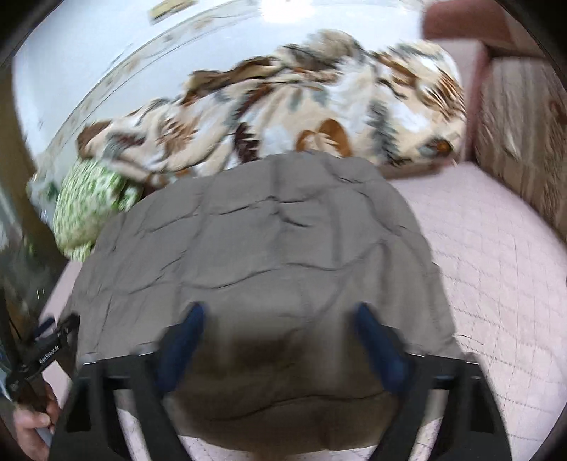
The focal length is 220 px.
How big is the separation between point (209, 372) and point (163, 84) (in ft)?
2.73

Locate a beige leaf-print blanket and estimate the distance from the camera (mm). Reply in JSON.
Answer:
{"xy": [301, 106], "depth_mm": 365}

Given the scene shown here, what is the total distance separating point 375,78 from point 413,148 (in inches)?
7.24

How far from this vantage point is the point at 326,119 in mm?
352

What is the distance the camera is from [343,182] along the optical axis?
23.8 centimetres

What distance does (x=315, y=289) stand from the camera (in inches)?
6.12

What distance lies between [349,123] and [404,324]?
1.164ft

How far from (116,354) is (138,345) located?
0.109 ft

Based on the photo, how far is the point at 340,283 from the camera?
15.5cm

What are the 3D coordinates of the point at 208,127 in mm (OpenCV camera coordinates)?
(-156, -253, 408)

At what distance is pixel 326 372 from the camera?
0.377 ft

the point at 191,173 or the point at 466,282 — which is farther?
the point at 191,173

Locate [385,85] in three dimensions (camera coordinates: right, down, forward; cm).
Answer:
(22.2, -33.5, 33.2)

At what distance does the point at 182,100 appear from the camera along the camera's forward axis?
1.540 feet

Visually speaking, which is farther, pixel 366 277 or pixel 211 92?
pixel 211 92

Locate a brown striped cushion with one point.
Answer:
[521, 124]

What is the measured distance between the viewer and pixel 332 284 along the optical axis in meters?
0.16

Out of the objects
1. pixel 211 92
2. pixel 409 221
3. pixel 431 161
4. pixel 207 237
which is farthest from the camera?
pixel 211 92

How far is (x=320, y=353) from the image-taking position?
124 mm
